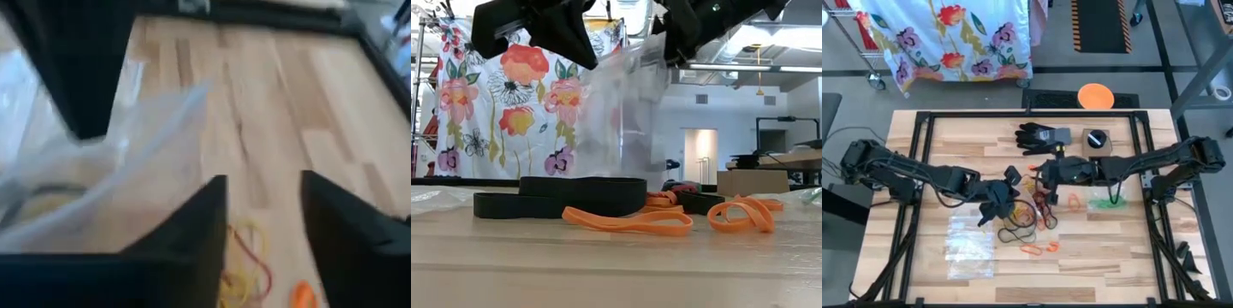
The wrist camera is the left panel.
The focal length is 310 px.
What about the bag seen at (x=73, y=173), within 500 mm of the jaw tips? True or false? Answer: true
